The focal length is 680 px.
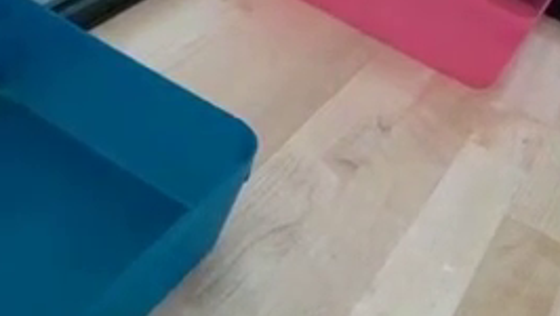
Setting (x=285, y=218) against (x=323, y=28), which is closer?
(x=285, y=218)

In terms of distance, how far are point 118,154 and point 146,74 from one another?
2.29 inches

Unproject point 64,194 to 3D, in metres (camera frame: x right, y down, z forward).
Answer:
(-0.116, 0.020, 0.369)

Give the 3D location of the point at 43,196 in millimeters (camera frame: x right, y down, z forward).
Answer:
(-126, 21, 365)

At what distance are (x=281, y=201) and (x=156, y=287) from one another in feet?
0.371

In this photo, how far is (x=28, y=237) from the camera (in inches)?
13.56

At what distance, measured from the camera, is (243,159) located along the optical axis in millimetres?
340

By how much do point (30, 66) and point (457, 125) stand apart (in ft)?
0.934

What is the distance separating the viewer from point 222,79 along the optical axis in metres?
0.473

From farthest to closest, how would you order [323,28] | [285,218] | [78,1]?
[323,28] → [78,1] → [285,218]

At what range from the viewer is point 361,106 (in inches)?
19.05

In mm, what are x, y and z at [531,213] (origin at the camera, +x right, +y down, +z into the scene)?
(163, 36, 438)

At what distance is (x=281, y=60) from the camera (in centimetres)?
50.4

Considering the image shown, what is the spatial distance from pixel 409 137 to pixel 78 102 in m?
0.216

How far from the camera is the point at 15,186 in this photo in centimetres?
36.6

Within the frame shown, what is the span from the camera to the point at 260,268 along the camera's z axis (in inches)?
14.17

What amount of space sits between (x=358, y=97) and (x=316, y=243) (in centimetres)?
14.4

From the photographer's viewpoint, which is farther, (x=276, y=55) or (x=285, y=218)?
(x=276, y=55)

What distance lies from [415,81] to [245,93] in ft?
0.446

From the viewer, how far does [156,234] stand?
1.182 ft

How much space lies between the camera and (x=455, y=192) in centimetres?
43.8

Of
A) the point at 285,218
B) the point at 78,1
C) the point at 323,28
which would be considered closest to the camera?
the point at 285,218
